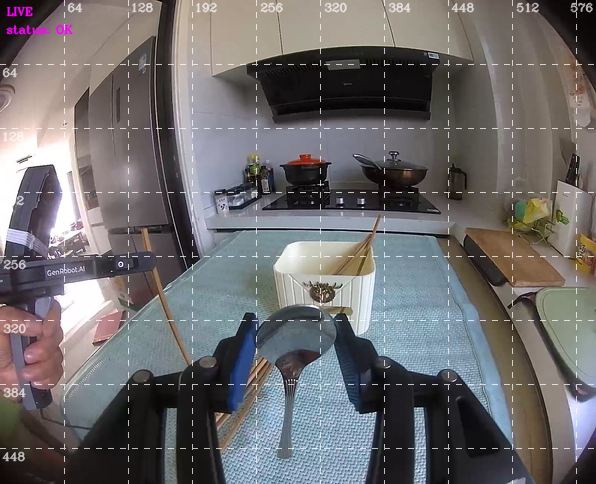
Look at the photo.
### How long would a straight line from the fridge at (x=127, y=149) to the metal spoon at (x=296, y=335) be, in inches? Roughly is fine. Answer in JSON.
{"value_in": 52}

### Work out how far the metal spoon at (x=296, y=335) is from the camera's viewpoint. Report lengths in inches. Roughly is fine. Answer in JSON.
{"value_in": 4}

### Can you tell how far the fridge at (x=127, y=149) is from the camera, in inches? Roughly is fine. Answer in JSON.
{"value_in": 34}

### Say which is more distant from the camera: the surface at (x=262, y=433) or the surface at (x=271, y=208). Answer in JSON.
{"value": "surface at (x=271, y=208)"}

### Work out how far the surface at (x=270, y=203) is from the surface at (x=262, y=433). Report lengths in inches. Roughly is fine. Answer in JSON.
{"value_in": 37}

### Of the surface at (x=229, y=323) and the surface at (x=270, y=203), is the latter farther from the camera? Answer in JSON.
{"value": true}

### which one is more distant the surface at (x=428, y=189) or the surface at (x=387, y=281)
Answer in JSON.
{"value": "surface at (x=428, y=189)"}

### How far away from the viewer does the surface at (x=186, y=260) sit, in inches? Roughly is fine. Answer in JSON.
{"value_in": 40}

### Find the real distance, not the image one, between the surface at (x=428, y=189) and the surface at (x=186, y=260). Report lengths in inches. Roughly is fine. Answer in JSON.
{"value_in": 54}

